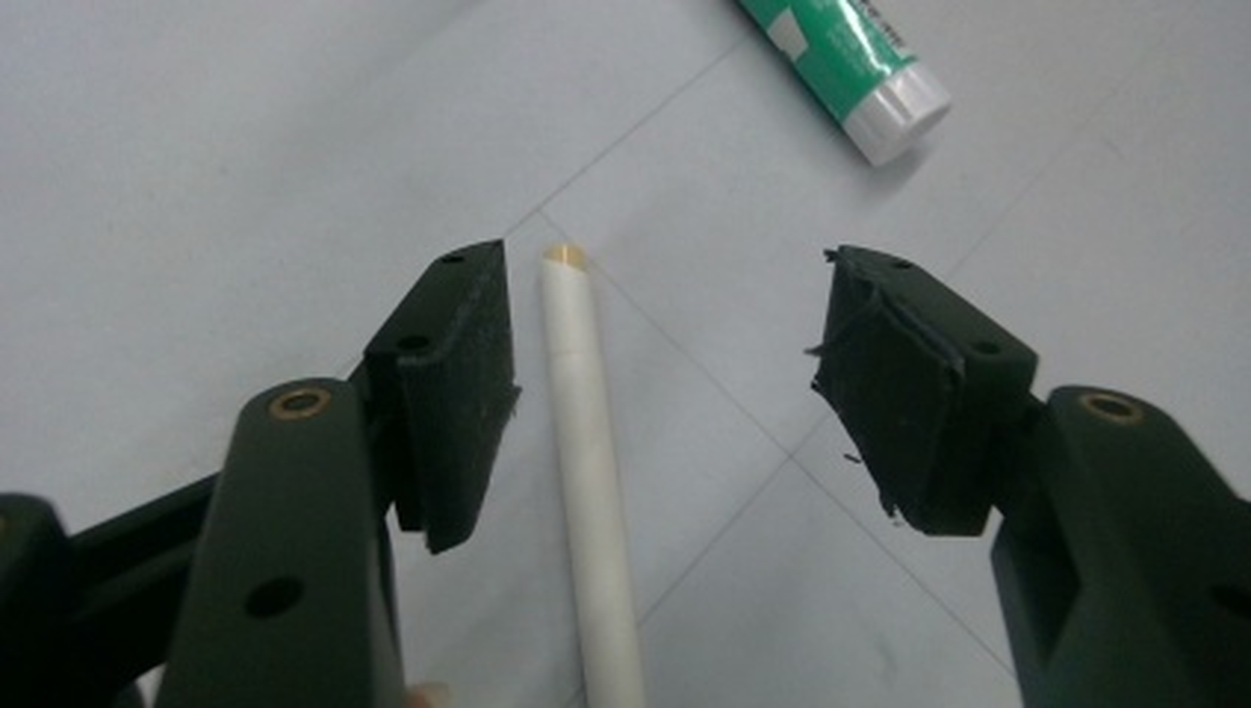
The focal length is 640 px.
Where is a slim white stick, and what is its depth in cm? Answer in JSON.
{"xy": [591, 455], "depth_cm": 15.1}
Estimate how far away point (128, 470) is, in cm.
14.4
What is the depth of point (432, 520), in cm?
8.6
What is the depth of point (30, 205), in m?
0.16
